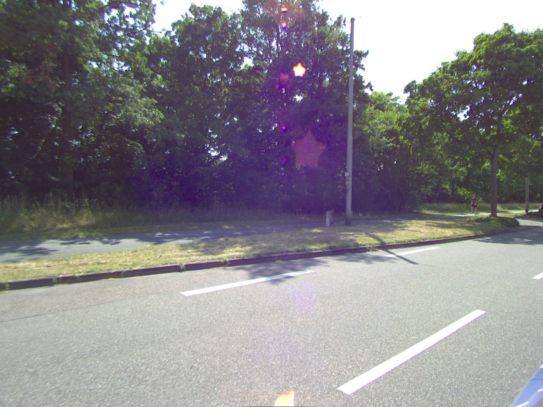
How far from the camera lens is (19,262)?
7023 mm

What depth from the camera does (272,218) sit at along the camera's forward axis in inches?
717

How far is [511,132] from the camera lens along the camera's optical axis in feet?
62.0

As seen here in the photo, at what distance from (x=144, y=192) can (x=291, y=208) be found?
9.09 meters

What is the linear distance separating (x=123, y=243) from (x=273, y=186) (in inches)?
493

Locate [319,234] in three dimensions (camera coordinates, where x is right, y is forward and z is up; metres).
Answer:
(1.76, 12.24, -1.07)

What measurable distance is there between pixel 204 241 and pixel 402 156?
761 inches

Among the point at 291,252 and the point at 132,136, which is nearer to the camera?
the point at 291,252

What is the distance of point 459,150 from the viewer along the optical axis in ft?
67.2

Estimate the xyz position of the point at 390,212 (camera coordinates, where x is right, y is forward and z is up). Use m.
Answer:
(9.34, 26.12, -0.68)

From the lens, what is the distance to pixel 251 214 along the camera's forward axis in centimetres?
1812

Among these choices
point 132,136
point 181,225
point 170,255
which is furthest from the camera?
point 132,136

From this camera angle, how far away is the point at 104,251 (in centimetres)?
832

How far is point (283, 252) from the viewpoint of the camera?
351 inches

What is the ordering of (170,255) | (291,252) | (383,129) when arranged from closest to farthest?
(170,255), (291,252), (383,129)

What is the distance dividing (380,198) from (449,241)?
17495 millimetres

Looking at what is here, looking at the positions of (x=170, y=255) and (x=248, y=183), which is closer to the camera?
(x=170, y=255)

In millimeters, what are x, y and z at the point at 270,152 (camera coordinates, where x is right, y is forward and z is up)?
(-29, 20526, 2969)

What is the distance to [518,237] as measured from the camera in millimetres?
14073

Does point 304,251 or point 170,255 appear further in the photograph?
point 304,251

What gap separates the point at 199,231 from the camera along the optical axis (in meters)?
12.7

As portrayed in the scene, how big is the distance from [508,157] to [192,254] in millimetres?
25066

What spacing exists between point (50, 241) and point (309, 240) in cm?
748
